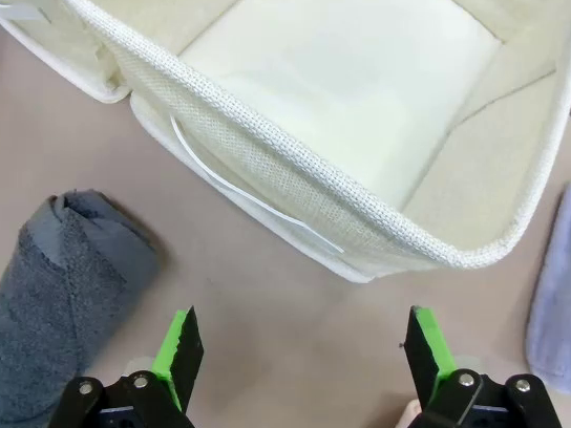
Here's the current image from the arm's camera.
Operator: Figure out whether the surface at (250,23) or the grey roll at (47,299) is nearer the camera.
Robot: grey roll at (47,299)
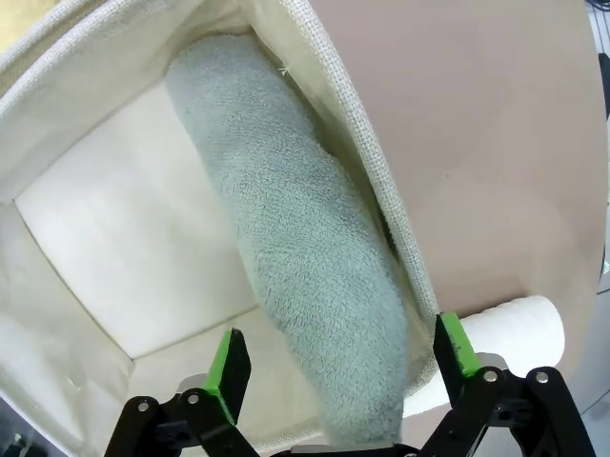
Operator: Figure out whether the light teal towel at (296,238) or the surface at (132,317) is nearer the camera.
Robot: light teal towel at (296,238)
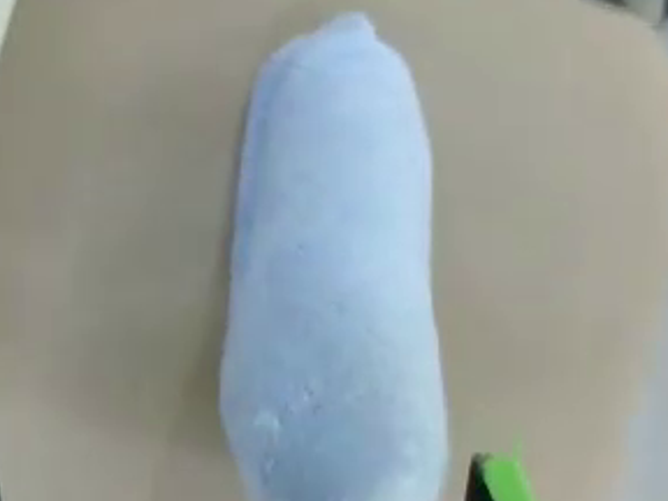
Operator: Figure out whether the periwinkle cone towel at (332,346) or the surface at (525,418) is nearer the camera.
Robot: periwinkle cone towel at (332,346)
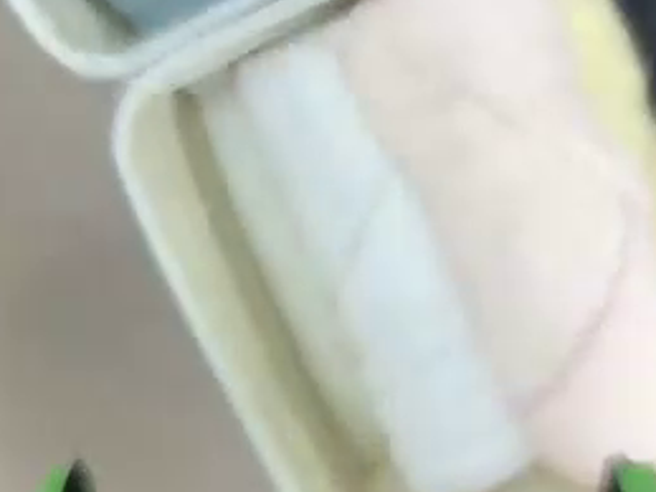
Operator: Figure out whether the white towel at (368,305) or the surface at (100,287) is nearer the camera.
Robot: white towel at (368,305)
